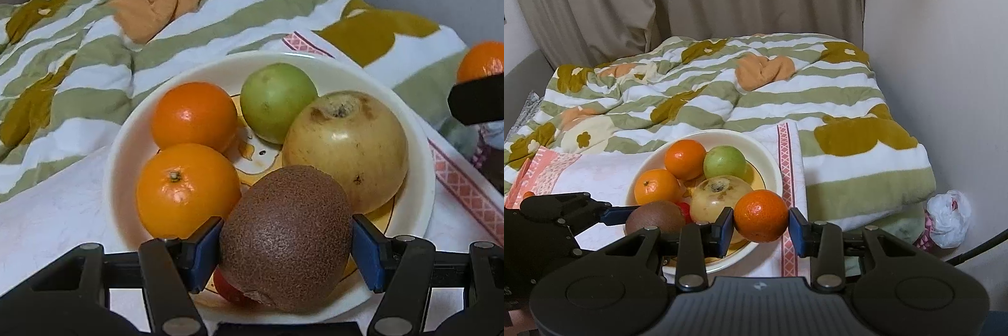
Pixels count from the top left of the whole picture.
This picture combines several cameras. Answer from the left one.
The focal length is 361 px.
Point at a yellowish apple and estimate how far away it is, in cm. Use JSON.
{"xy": [347, 149], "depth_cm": 17.7}
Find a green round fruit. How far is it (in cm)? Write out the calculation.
Pixel: (277, 101)
Edges: (251, 129), (297, 67)
Apparent span = √((297 - 251)² + (129 - 67)²) = 77 px
True span ≈ 5.0 cm
Distance = focal length · true span / apparent span = 361 · 5.0 / 77 = 23.4 cm
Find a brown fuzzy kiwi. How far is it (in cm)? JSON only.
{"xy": [286, 237], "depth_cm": 12.8}
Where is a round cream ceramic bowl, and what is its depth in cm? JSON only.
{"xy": [116, 163], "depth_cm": 20.8}
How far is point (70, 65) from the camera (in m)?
0.586
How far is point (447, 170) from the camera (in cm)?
23.3
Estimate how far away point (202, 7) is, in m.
0.736
